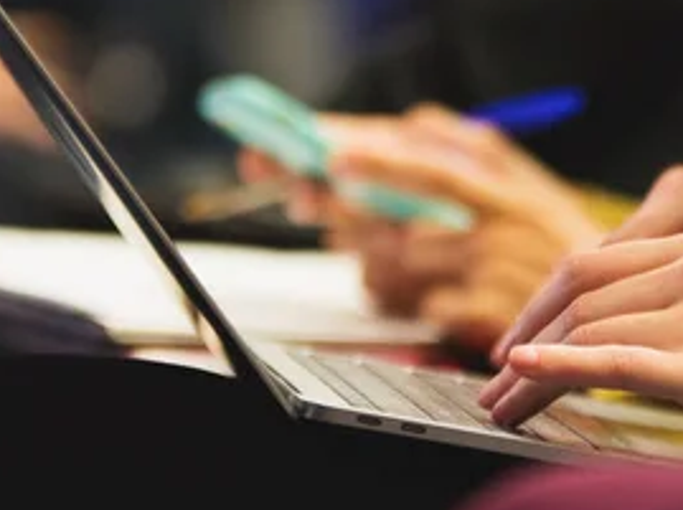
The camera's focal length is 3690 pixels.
Question: checking depth order, the open notebook or the laptop keyboard nearer the camera?
Answer: laptop keyboard

Question: The laptop — depth, in metres?
Answer: 1.24

